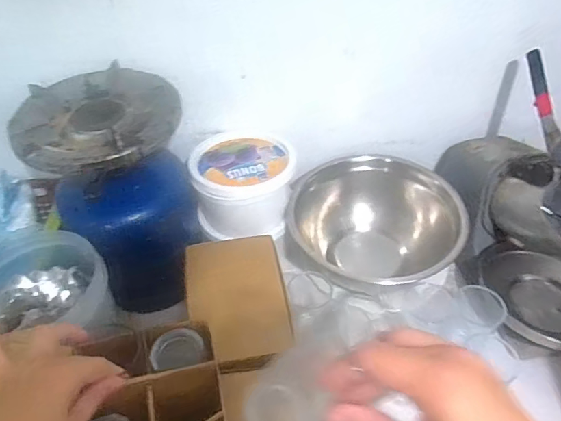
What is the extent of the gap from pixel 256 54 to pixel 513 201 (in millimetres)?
455

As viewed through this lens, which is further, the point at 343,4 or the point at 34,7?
the point at 343,4

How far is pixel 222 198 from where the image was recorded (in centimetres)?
66.6

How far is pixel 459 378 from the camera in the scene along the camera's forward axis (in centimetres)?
22.7

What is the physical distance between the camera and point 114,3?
1.993 feet

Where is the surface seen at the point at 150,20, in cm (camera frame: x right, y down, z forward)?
(-19.1, -27.7, 63.6)

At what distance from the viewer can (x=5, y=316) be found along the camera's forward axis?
0.519 metres

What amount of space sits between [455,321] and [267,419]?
468 millimetres

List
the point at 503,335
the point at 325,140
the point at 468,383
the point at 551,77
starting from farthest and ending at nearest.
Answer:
the point at 551,77
the point at 325,140
the point at 503,335
the point at 468,383

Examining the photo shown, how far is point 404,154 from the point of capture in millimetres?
878

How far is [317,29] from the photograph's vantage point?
2.370 ft

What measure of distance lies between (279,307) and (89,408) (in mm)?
332

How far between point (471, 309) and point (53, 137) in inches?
26.94

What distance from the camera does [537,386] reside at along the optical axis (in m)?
0.650

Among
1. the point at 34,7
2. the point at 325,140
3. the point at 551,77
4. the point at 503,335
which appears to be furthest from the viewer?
the point at 551,77

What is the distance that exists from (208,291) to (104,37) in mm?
406

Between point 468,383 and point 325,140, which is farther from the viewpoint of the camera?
point 325,140

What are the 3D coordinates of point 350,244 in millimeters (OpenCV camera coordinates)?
(134, 66, 860)

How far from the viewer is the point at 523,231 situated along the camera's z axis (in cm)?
68.9

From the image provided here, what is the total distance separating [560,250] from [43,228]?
2.395ft

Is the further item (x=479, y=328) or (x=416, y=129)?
(x=416, y=129)

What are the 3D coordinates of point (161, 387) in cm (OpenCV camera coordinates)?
(-11.1, 16.5, 40.6)

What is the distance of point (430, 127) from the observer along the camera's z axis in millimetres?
881
